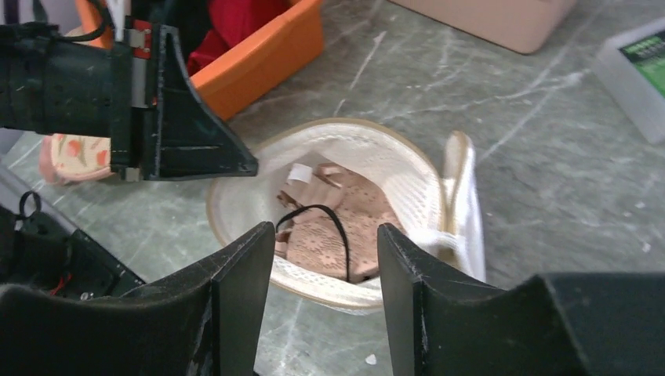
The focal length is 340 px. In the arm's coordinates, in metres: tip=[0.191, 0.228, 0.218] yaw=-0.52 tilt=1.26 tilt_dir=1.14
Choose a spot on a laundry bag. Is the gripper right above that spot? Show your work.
Laundry bag: pixel (352, 144)
Spot straight below the gripper: (392, 282)
Error right in the image ~ -0.009 m
Error up in the image ~ 0.093 m
Image right, in the arm's axes = (cos(yaw), sin(yaw)) = (cos(-0.52), sin(-0.52)) = (0.868, -0.497)
Image up, in the arm's axes = (-sin(yaw), cos(yaw)) = (0.497, 0.868)
Move = error right * image right + error up * image up = -0.009 * (0.868, -0.497) + 0.093 * (0.497, 0.868) = (0.038, 0.085) m
Target = tip + move = (0.191, 0.228) + (0.038, 0.085) = (0.229, 0.313) m
Distance to move = sqrt(0.038**2 + 0.085**2) = 0.093 m
Lined up (within 0.02 m)? 0.093 >= 0.02, so no
